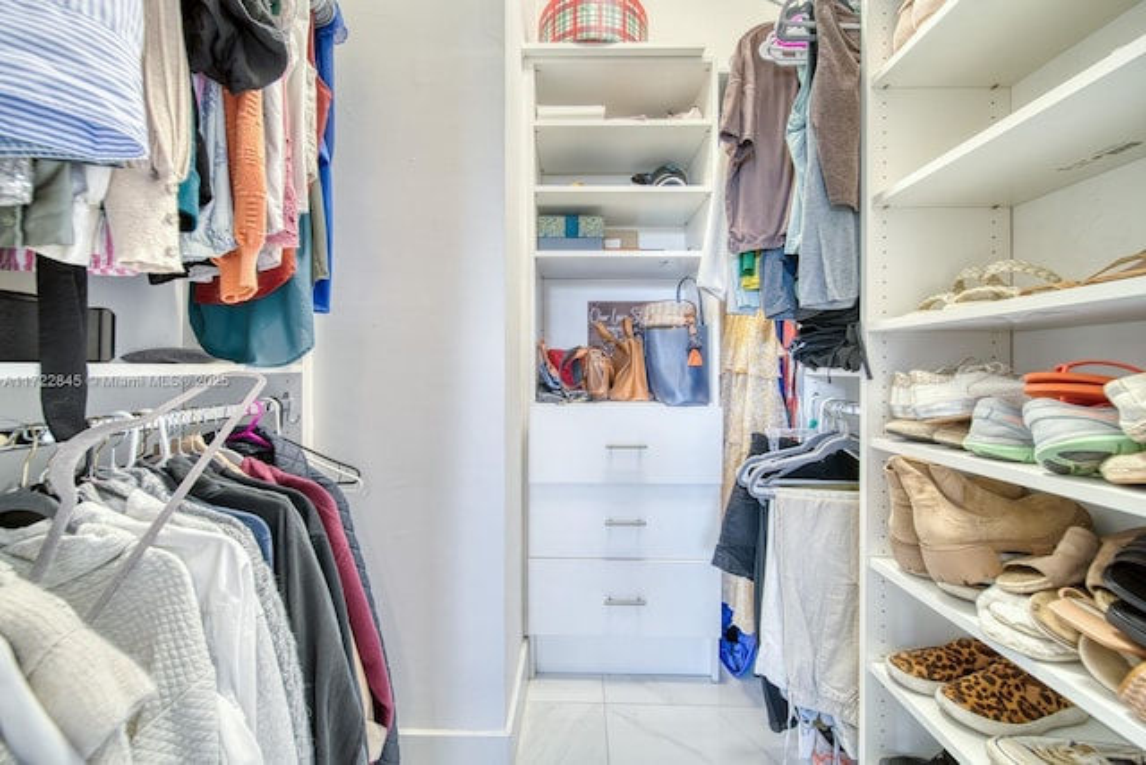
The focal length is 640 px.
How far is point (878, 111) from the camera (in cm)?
126.2
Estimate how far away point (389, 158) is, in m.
1.542
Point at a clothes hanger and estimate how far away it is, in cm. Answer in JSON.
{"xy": [92, 439], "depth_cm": 72.9}
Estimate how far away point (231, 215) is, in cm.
90.2
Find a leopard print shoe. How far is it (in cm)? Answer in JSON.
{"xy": [1007, 703], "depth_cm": 106.0}
